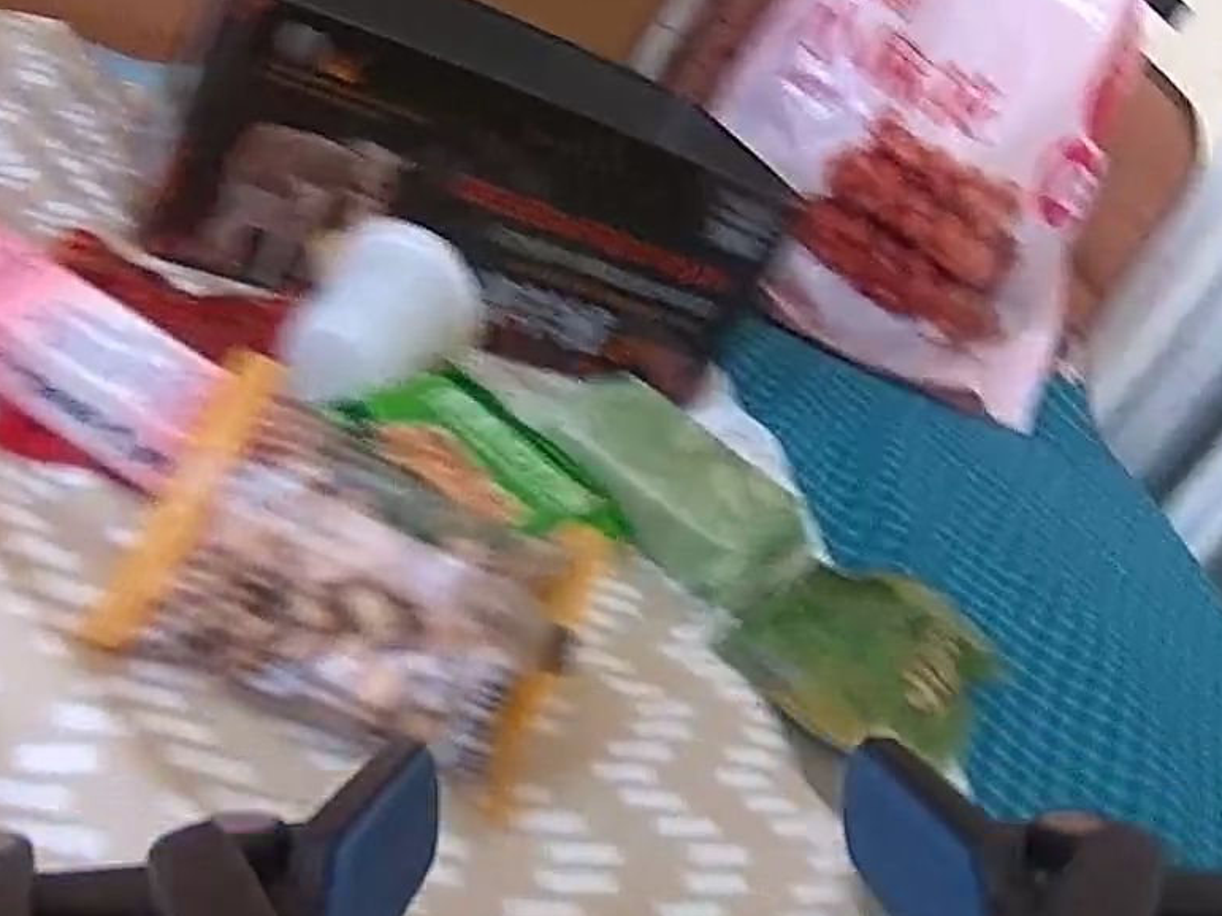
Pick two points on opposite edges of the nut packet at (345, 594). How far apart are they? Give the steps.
Real span ≈ 7.8 cm
Opposite edges: (165, 493), (520, 693)
Span in the image = √((520 − 165)² + (693 − 493)²) = 407 px
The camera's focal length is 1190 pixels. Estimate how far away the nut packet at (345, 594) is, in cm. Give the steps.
Depth = focal length × real span / span in the image = 1190 × 7.8 / 407 = 22.8 cm
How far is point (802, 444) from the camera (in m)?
0.430
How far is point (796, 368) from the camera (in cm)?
48.3
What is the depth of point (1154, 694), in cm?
43.0
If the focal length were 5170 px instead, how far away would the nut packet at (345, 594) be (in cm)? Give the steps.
Depth = focal length × real span / span in the image = 5170 × 7.8 / 407 = 99.1 cm
